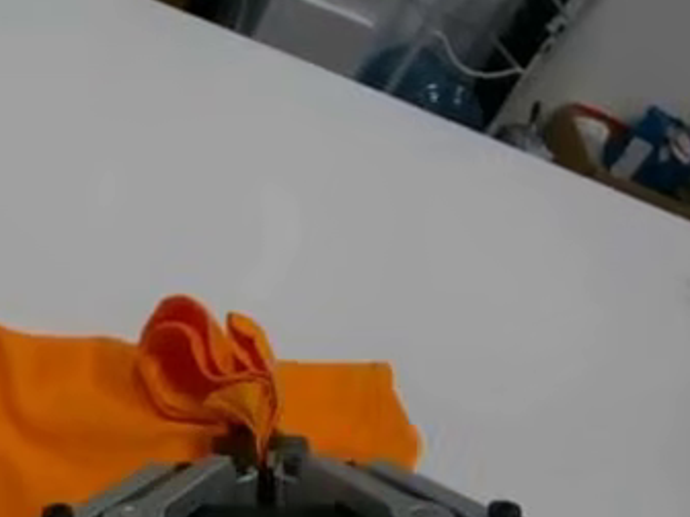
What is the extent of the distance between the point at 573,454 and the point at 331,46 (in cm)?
144.8

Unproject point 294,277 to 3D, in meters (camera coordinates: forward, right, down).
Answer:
(0.426, -0.033, 0.012)

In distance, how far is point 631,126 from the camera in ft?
8.14

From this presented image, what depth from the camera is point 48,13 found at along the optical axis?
48.6cm

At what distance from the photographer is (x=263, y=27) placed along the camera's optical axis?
5.439 ft

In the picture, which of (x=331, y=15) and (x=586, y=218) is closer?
(x=586, y=218)

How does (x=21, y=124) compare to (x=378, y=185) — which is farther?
(x=378, y=185)

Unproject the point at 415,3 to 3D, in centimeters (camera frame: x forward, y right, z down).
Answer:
(200.4, 19.0, -72.5)

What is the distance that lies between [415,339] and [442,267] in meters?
0.09

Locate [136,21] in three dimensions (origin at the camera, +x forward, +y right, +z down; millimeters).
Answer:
(537, -171, -194)

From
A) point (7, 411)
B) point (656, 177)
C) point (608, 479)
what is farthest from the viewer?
point (656, 177)

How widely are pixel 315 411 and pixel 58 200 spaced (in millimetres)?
188

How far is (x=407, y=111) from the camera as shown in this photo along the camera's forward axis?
0.66 meters

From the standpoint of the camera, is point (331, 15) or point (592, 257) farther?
point (331, 15)

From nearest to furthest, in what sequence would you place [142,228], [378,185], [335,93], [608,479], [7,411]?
[7,411], [142,228], [608,479], [378,185], [335,93]

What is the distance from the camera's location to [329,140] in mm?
559

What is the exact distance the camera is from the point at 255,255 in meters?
0.42

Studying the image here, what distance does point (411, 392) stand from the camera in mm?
410

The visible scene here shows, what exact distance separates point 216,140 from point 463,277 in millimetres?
207

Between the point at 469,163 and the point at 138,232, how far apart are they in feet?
1.19

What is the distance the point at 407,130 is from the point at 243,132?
18.7 centimetres

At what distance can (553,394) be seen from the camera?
479 mm

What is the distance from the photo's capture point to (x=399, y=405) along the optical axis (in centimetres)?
36.7
